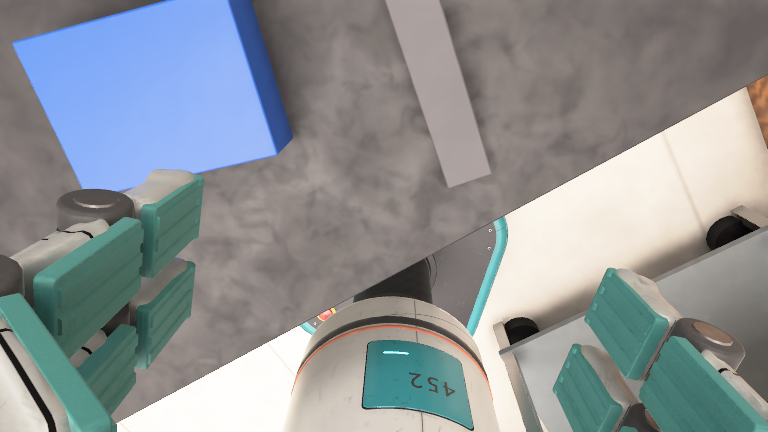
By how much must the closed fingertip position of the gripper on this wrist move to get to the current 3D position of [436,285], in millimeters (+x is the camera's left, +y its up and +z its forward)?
(-118, -137, 956)

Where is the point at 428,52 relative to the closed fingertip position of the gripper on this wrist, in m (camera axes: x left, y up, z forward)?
(-0.032, 0.151, 0.226)

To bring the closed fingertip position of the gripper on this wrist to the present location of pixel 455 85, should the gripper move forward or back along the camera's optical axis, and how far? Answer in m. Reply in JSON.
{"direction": "forward", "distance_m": 0.235}

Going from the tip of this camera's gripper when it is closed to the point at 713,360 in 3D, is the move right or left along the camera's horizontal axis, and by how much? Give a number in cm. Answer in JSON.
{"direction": "right", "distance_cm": 6.9}

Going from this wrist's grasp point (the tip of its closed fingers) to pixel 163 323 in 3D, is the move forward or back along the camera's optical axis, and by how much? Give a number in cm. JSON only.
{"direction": "back", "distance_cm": 1.9}

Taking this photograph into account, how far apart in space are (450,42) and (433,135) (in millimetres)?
73

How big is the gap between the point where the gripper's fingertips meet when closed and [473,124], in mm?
274

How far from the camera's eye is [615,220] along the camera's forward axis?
4.094 ft

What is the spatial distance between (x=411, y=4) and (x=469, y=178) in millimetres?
147

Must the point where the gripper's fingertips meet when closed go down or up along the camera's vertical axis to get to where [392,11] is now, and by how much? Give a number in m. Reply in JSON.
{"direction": "up", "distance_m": 0.179}

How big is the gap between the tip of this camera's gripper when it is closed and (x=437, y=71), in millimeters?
272

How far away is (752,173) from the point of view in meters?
1.193

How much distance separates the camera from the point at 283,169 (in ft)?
1.404

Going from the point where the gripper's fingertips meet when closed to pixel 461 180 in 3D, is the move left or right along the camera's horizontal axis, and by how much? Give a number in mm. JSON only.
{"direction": "right", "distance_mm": 64}

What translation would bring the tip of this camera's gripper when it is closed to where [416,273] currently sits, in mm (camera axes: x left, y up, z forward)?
(-62, -91, 801)

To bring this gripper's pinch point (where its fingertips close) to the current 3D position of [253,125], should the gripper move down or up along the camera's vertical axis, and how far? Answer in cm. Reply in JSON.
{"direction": "up", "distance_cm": 9.0}

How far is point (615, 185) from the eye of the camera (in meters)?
1.213

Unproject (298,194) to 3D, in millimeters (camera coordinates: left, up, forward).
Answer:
(78, 20, 436)

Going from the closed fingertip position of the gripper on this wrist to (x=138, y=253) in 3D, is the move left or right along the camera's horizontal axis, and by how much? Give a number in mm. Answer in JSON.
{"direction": "left", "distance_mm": 57}

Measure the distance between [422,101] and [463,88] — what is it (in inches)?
1.34
